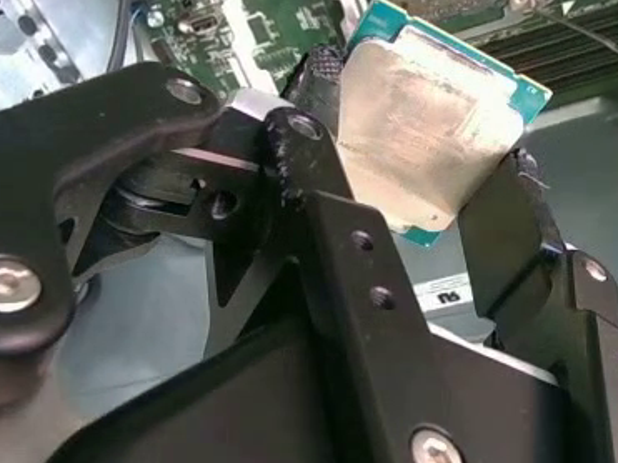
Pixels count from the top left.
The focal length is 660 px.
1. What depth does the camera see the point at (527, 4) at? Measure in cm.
29.3 cm
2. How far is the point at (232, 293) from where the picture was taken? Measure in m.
0.106 m
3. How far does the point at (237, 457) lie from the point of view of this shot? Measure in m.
0.063 m
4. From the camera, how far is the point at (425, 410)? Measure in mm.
67 mm
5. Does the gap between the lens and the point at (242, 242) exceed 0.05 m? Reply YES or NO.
YES
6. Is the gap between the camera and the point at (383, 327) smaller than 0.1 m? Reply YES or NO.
YES
